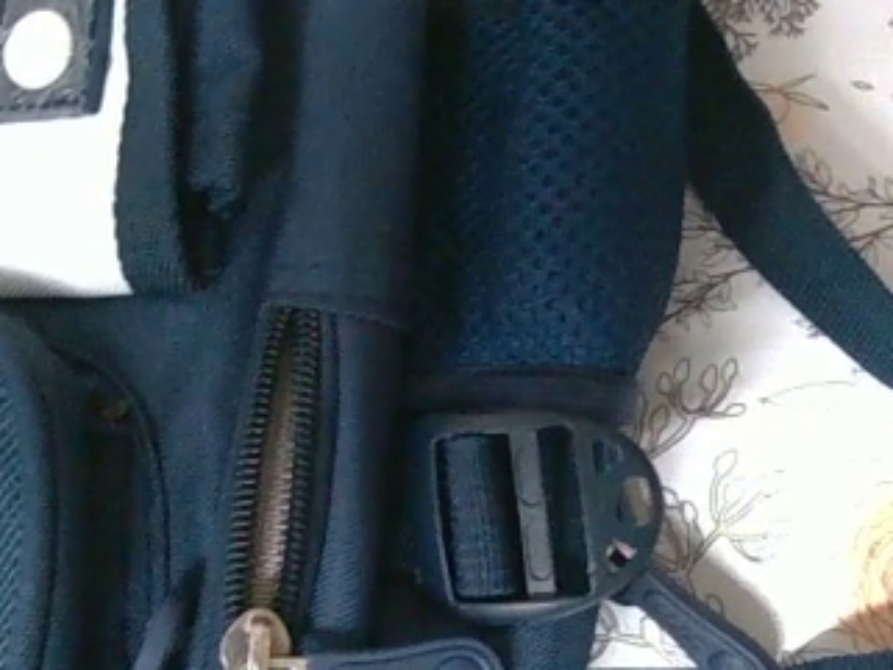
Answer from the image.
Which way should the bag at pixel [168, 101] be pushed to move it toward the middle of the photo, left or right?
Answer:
Right.
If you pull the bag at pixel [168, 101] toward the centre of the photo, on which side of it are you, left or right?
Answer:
Right.
